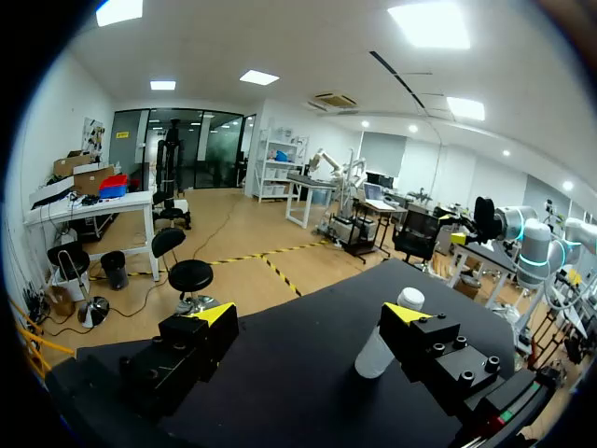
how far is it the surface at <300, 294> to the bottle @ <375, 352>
~1.46 meters
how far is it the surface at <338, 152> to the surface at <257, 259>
~3.63 meters
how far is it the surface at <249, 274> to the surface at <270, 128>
~3.14 meters
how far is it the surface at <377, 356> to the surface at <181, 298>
~1.44 meters
